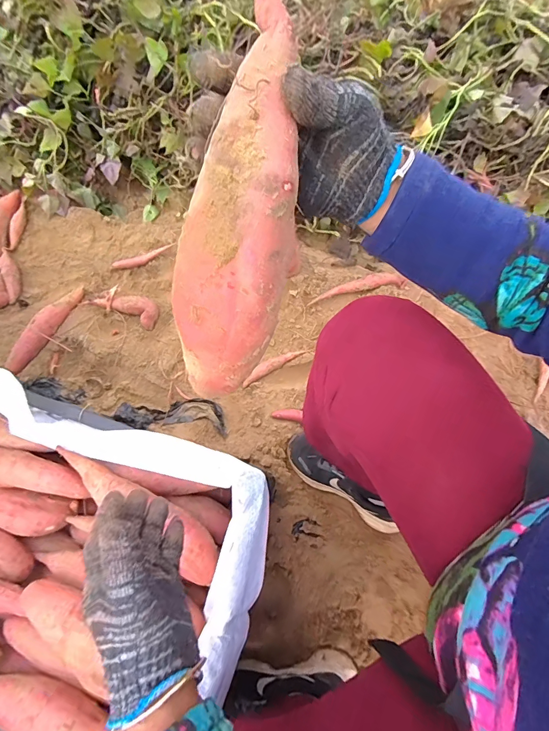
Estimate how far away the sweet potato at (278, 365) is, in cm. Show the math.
Edge pixels: (242, 387), (309, 351)
True span: about 16.4 cm
Apparent span = sqrt((309 - 242)^2 + (387 - 351)^2) = 76 px
Focal length: about 370 px
Depth = focal length * true span / apparent span = 370 * 16.4 / 76 = 79.8 cm
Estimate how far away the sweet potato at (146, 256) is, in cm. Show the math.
Edge pixels: (111, 266), (172, 247)
True span: about 15.6 cm
Apparent span = sqrt((172 - 111)^2 + (266 - 247)^2) = 64 px
Depth = focal length * true span / apparent span = 370 * 15.6 / 64 = 90.2 cm
